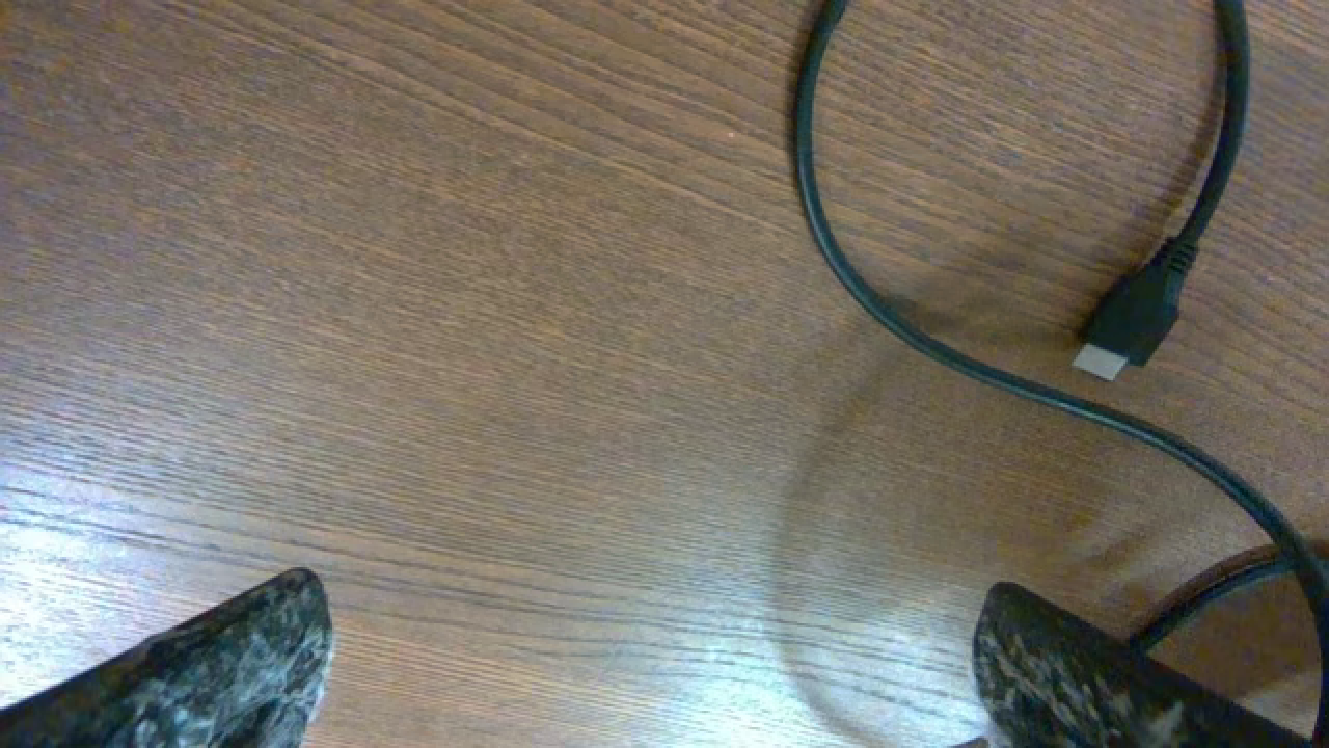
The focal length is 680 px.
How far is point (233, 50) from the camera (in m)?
0.184
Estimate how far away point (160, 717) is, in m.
0.063
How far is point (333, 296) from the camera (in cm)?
20.4
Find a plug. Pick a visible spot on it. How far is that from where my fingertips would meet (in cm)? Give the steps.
Where the fingertips would meet: at (660, 613), depth ≈ 9.5 cm
Plug: at (1136, 312), depth ≈ 22.8 cm
Ahead = object depth - fingertip depth = 22.8 - 9.5 = 13.3 cm
Right of the fingertips ≈ 16.1 cm
Down from the fingertips ≈ -5.5 cm
Distance = sqrt(ahead^2 + right^2 + down^2) = sqrt(13.3^2 + 16.1^2 + (-5.5)^2) = 21.6 cm
